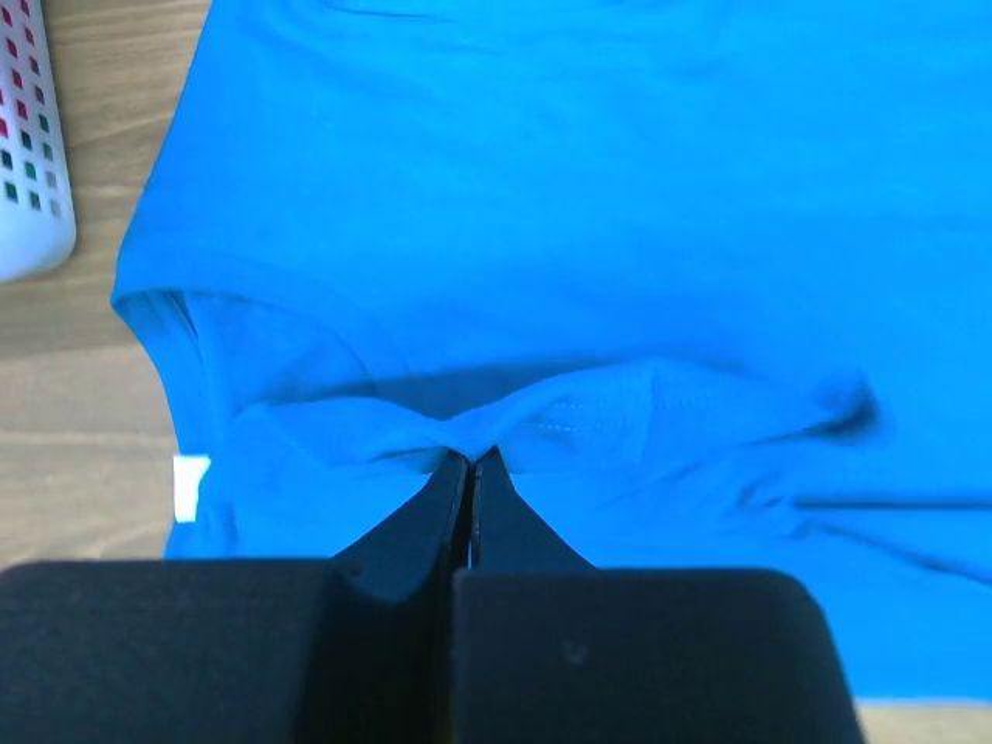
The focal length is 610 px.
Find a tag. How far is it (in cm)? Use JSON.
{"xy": [188, 465], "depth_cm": 24.9}
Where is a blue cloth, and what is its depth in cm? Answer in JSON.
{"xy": [659, 248], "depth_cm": 23.0}
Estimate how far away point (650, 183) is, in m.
0.228
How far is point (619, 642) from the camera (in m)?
0.031
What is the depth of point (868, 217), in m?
0.225
